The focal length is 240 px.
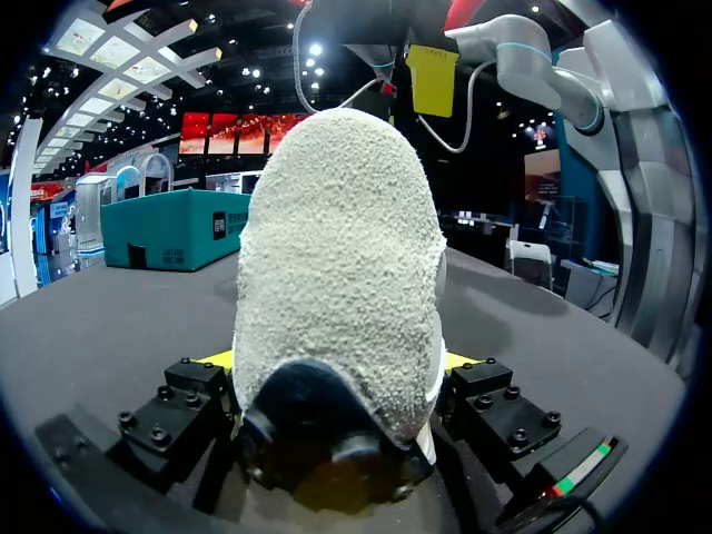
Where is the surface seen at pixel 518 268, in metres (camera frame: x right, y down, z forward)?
(1.312, 0.017, 1.466)

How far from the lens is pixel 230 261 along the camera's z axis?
421 millimetres

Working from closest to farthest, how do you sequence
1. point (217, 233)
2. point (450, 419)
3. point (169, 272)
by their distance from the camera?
point (450, 419) < point (169, 272) < point (217, 233)

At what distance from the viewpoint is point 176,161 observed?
13.657 feet

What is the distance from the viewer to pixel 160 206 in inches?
12.01

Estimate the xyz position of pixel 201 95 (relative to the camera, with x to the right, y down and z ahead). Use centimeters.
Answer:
(-343.4, -402.2, 360.2)

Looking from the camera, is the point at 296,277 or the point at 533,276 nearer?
the point at 296,277

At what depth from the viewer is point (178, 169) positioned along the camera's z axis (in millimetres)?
4183

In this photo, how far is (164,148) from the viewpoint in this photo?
13.184 feet

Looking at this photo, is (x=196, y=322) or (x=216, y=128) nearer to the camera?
(x=196, y=322)

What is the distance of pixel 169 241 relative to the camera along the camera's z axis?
12.74 inches

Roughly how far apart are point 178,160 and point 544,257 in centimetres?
673.6

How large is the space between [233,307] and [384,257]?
0.220m

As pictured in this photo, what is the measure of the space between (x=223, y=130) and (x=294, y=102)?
69.98 inches

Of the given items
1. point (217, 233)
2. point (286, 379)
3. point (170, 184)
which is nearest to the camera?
point (286, 379)

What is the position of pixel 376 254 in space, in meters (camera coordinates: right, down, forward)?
(0.007, -0.003, 0.058)

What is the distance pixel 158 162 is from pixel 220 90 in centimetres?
224.9

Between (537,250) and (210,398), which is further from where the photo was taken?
(537,250)

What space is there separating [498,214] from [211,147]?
18.793 feet

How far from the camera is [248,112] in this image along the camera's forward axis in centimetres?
425.9

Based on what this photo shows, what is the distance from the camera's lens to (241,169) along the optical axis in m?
4.576

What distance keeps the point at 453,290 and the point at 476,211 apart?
275.8 cm

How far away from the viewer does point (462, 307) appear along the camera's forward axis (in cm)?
25.0
